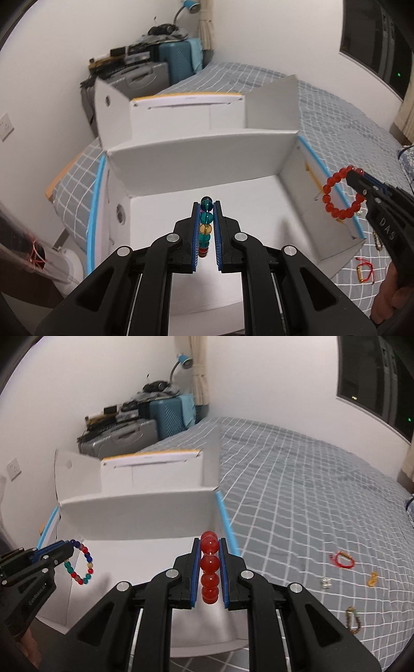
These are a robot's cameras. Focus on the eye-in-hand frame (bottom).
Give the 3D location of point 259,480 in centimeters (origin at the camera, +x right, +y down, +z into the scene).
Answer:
(17.4, -8.6, 55.7)

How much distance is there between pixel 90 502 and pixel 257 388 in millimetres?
1189

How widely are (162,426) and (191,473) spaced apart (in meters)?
0.61

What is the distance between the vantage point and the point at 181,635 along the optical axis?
0.606 ft

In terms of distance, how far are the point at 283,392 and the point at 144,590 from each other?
123.4 centimetres

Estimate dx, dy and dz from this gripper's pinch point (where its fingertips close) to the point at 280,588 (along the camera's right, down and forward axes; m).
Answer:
(0.032, 0.005, -0.064)

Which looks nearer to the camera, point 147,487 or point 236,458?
point 147,487

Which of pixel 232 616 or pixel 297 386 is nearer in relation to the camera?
pixel 232 616

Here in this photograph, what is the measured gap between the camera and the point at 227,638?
0.18 metres

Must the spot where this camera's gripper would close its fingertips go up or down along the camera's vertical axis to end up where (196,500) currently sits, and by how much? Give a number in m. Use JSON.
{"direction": "up", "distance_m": 0.043}

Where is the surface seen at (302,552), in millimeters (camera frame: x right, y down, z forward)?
(208, 110, 310)

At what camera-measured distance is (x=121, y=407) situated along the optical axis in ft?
2.43

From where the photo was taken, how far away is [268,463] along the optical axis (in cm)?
67.8

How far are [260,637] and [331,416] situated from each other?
1254 millimetres

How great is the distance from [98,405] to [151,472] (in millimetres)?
712

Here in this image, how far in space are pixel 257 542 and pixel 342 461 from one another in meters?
0.86

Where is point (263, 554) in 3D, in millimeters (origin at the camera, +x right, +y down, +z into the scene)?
(108, 104, 309)

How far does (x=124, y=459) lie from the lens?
17.35 inches

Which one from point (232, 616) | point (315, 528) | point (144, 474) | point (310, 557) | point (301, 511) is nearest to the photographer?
point (232, 616)

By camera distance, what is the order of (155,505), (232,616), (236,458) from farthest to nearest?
(236,458), (155,505), (232,616)

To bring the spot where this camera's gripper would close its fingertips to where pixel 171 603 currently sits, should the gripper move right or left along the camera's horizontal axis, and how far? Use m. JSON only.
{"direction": "left", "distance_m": 0.019}

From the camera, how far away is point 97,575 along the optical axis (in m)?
0.24

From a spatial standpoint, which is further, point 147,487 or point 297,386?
point 297,386

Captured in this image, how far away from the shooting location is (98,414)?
61.7cm

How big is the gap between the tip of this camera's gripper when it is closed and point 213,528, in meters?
0.20

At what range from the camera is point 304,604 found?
47mm

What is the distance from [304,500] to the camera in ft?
1.56
